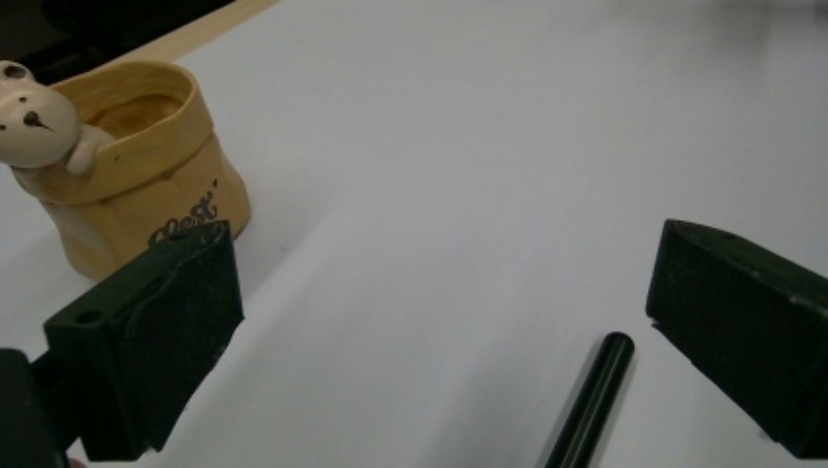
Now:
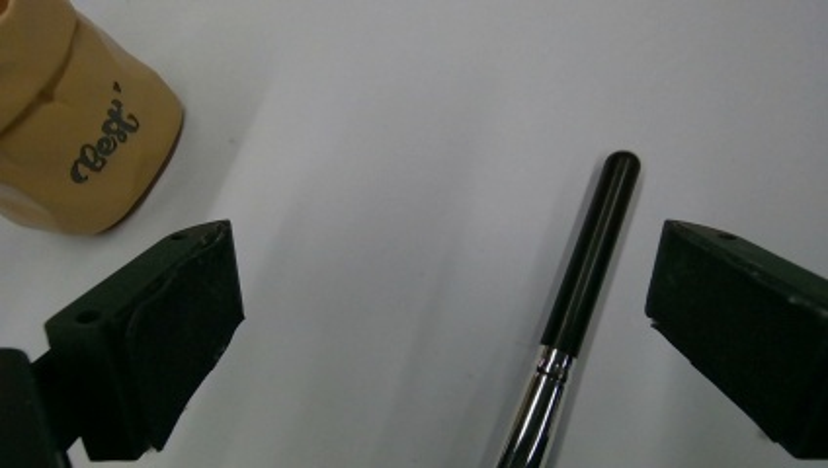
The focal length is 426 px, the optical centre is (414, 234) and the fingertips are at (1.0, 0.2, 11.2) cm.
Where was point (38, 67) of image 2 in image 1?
[172, 154]
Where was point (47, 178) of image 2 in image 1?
[130, 236]
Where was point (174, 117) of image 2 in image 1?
[242, 218]
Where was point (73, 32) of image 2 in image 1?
[205, 139]
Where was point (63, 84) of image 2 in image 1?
[181, 171]
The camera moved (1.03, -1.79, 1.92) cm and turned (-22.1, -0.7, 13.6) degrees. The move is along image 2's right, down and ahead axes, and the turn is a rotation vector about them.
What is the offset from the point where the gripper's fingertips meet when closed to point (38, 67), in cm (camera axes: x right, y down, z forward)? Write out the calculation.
In image 1: (172, 154)
Lens distortion: small
Without the rotation = (172, 154) rotated by (22.1, 0.7, -13.6) degrees = (113, 36)
Parallax in x = 113 - 38 = 75 px
Pixels from centre = 113 - 414 = -301 px
Depth = (focal length × move right - pixels from centre × move ahead) / parallax = (426 × 1.03 - (-301) × 1.92) / 75 = (438.78 - (-577.92)) / 75 = 1016.7 / 75 = 13.6 cm
Right of the camera = (x - centre x) × depth / focal length = (38 - 414) × 13.6 / 426 = -12.0 cm
Down from the camera = (y - centre y) × depth / focal length = (67 - 234) × 13.6 / 426 = -5.3 cm
From the fingertips = (right, down, depth) - fingertips = (-12.0, -5.3, 13.6) - (1.0, 0.2, 11.2) = (-13.0, -5.5, 2.4) cm
Is that point where the fingertips would close? no
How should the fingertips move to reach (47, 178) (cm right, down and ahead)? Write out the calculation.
In image 1: (130, 236)
Lens distortion: small
Without the rotation = (130, 236) rotated by (22.1, 0.7, -13.6) degrees = (114, 138)
Parallax in x = 114 - 47 = 67 px
Pixels from centre = 114 - 414 = -300 px
Depth = (focal length × move right - pixels from centre × move ahead) / parallax = (426 × 1.03 - (-300) × 1.92) / 67 = (438.78 - (-576)) / 67 = 1014.78 / 67 = 15.1 cm
Right of the camera = (x - centre x) × depth / focal length = (47 - 414) × 15.1 / 426 = -13.0 cm
Down from the camera = (y - centre y) × depth / focal length = (178 - 234) × 15.1 / 426 = -2.0 cm
From the fingertips = (right, down, depth) - fingertips = (-13.0, -2.0, 15.1) - (1.0, 0.2, 11.2) = (-14.0, -2.2, 3.9) cm
Is that point where the fingertips would close? no
